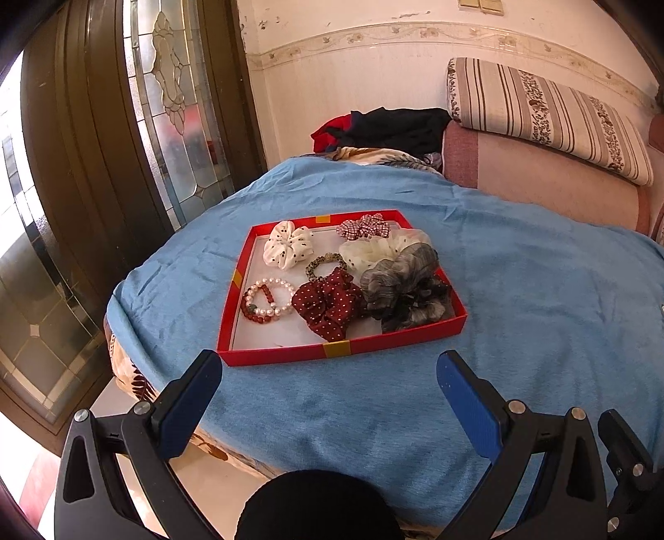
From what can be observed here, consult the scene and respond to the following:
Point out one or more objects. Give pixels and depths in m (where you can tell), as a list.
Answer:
- blue cloth (518, 291): 0.290 m
- thin speckled band (326, 263)
- striped bolster (548, 116)
- tray (344, 346): 0.237 m
- pearl bracelet (274, 296)
- red bead bracelet (254, 304)

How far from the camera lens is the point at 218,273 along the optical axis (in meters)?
0.38

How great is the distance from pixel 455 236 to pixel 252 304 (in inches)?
13.75

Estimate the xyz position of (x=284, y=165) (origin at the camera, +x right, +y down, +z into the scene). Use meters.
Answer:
(-0.141, -0.349, 0.732)

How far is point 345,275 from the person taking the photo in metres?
0.30

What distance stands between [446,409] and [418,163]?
667 millimetres

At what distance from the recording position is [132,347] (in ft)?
0.93

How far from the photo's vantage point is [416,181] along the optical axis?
60.7 centimetres

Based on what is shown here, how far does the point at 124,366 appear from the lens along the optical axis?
0.32m

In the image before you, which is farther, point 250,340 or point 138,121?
point 138,121

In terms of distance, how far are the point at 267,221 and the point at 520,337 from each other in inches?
19.00

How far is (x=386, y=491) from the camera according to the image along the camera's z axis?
0.15m

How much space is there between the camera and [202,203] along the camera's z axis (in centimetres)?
93.7

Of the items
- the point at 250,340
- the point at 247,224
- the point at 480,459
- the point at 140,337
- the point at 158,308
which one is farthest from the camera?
the point at 247,224

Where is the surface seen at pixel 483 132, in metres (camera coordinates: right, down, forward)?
(0.433, -0.410, 0.537)

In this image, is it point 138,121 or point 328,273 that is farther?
point 138,121

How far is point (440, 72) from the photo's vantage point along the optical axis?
2.084 feet

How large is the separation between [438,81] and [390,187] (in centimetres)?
56.3
